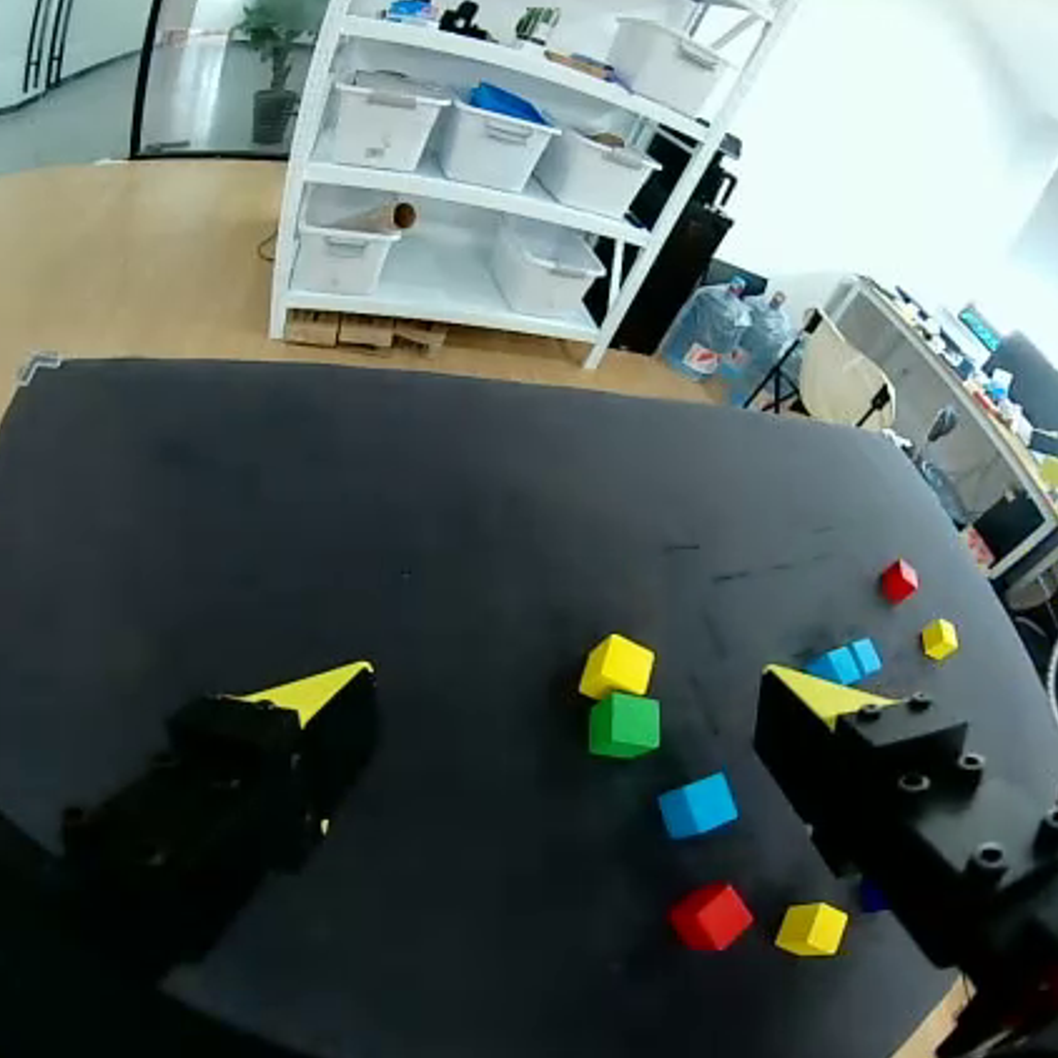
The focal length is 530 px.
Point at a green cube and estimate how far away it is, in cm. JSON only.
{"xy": [623, 718], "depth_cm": 26.7}
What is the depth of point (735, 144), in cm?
166.1
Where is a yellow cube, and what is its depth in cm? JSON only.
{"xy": [618, 668], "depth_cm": 28.7}
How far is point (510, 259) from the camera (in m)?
1.665
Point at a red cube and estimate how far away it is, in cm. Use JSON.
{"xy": [710, 918], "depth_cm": 19.7}
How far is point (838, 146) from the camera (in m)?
1.980
